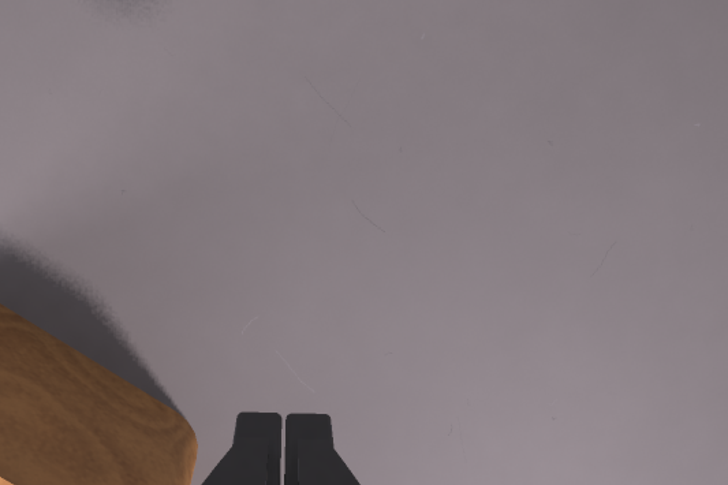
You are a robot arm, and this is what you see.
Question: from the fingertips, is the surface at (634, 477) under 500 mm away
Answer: Yes.

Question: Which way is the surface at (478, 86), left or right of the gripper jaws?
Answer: right

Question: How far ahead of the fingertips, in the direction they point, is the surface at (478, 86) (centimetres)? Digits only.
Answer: 12.7

